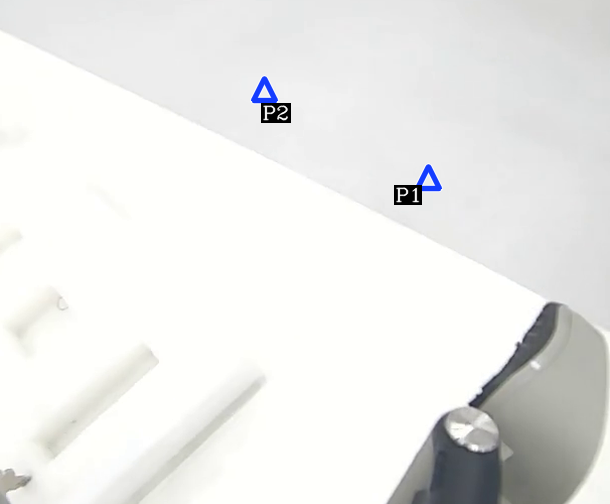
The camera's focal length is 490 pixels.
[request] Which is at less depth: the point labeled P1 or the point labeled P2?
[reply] the point labeled P1
